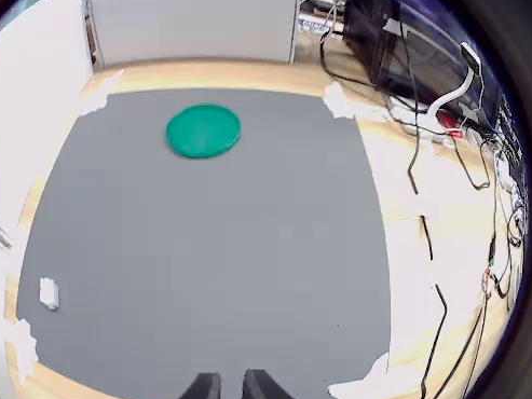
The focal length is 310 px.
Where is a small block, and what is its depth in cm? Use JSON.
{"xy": [50, 292], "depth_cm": 22.7}
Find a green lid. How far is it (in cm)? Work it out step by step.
Pixel: (202, 131)
Endpoints: (165, 131), (241, 131)
Size in the image = 241 − 165 = 76 px
Physical size ≈ 8.7 cm
Depth = focal length × physical size / size in the image = 310 × 8.7 / 76 = 35.5 cm
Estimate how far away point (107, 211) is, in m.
0.29
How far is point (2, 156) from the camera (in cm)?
23.6
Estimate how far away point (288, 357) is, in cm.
22.1
